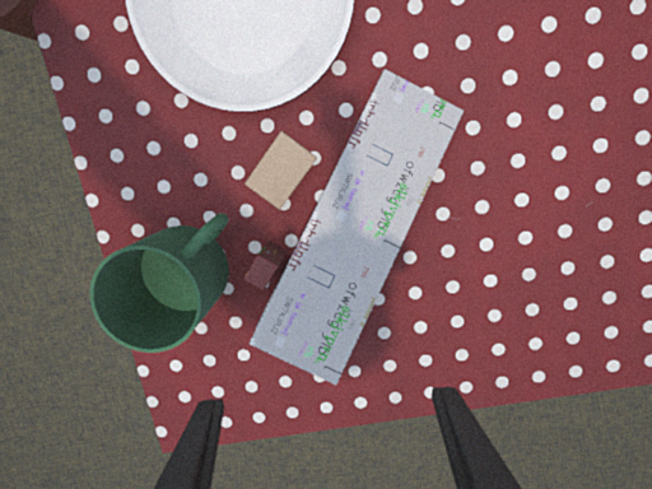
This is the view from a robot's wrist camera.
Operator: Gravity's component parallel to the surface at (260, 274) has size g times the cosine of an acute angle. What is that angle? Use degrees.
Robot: 90
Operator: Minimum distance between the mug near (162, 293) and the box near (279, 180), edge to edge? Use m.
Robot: 0.034
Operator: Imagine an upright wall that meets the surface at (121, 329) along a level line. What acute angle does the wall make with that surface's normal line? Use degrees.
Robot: 90
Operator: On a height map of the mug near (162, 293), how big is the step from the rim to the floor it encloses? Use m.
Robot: 0.082
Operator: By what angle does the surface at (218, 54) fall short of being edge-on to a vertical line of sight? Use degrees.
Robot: 90
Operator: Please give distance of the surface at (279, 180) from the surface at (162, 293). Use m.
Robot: 0.157
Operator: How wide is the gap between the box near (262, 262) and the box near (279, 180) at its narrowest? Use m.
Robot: 0.031
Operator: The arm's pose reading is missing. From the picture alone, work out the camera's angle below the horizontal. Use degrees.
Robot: 77
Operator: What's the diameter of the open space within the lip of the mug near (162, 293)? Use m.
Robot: 0.080
